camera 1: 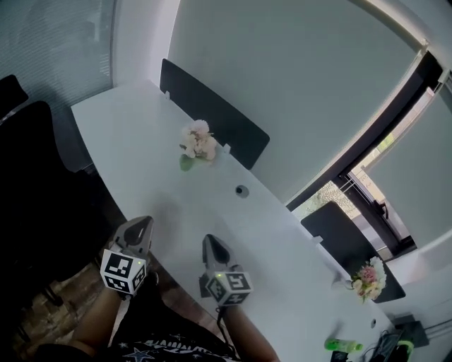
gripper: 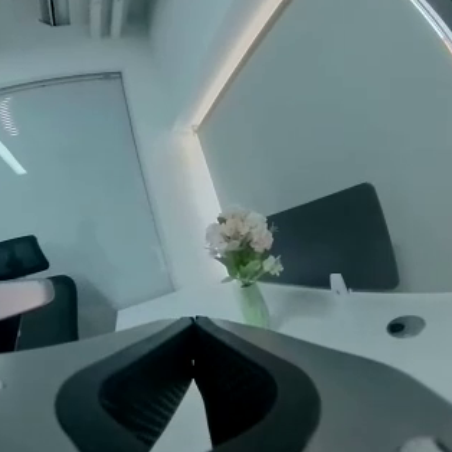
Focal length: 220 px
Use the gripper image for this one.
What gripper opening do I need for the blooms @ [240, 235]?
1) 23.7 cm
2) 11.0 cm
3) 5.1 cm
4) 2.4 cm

2

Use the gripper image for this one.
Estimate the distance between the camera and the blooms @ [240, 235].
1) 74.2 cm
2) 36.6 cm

2

